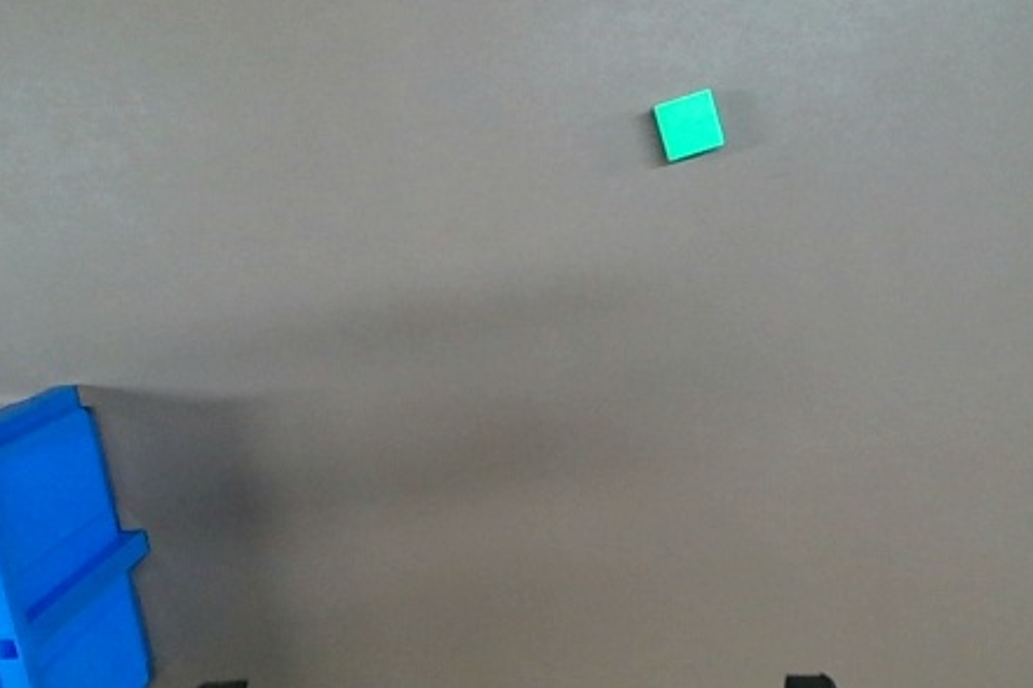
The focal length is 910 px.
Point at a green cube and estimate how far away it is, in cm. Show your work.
Position in the image: (691, 125)
Endpoints: (659, 134), (718, 117)
Span in the image = √((718 − 659)² + (134 − 117)²) = 61 px
Physical span ≈ 3.7 cm
Depth = focal length × physical span ÷ span in the image = 910 × 3.7 ÷ 61 = 55.2 cm
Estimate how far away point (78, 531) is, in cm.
61.9
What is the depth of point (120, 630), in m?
0.654
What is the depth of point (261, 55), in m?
0.588
